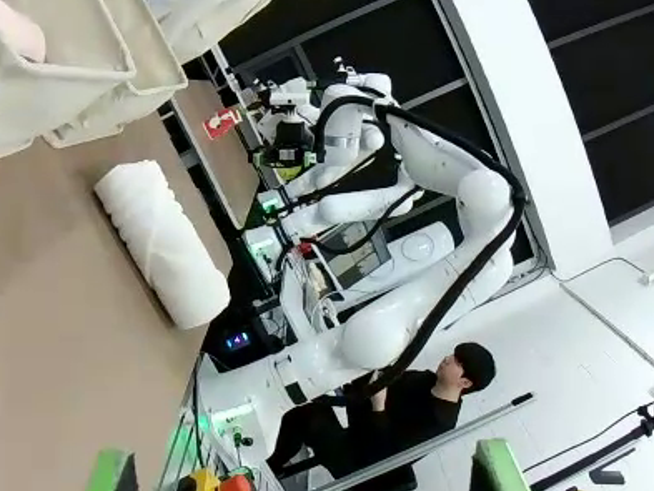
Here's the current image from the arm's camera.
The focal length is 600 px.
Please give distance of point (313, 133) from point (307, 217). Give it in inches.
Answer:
40.6 in
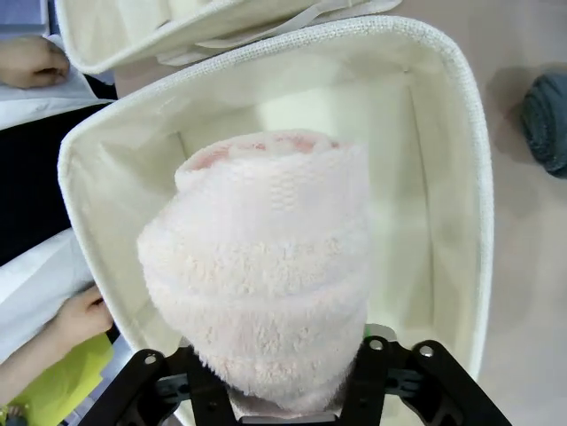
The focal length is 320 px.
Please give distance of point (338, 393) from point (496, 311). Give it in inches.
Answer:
10.3 in
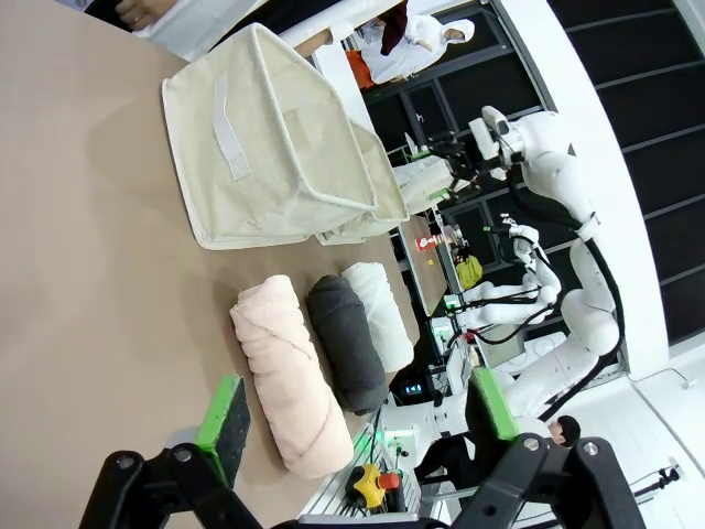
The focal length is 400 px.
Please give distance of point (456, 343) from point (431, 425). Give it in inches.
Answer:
57.6 in
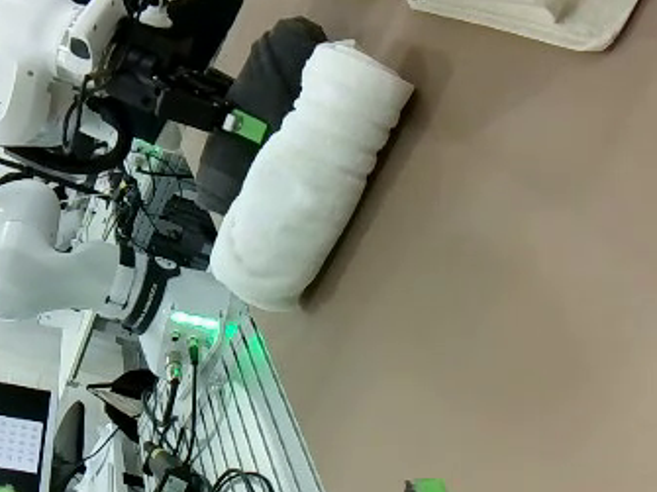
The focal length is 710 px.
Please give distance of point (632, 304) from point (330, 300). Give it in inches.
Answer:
11.1 in
